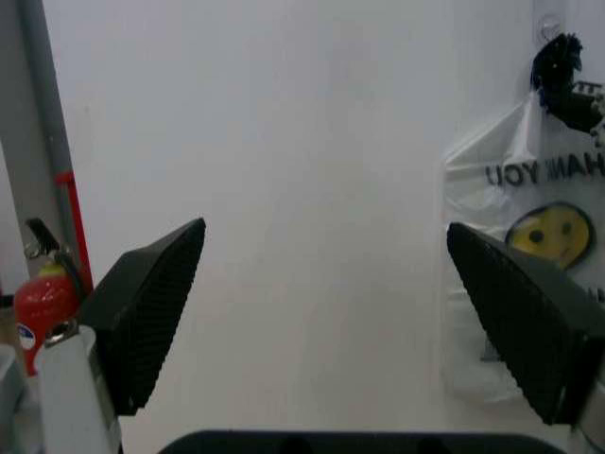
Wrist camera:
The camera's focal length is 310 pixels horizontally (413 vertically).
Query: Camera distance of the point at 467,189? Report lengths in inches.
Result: Roughly 18.8 inches.
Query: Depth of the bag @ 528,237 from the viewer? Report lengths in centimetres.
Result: I'd estimate 44.9 centimetres.
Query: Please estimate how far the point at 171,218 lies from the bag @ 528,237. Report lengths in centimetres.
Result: Somewhere around 59.8 centimetres.
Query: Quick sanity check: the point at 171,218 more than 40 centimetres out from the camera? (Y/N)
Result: Y
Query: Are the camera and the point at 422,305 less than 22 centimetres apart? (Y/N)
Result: N
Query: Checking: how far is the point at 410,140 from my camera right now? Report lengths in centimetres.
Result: I'd say 51.3 centimetres.
